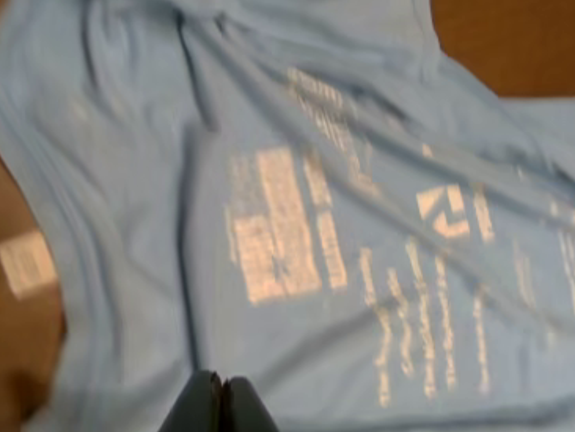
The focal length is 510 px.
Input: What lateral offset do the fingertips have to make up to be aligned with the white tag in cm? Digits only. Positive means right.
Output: -9.9
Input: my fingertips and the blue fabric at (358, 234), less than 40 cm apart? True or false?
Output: True.
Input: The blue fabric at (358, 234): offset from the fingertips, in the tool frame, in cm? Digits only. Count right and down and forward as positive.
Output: 8.8, 8.5, 22.2
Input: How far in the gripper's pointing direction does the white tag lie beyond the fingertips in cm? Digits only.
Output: 14.9
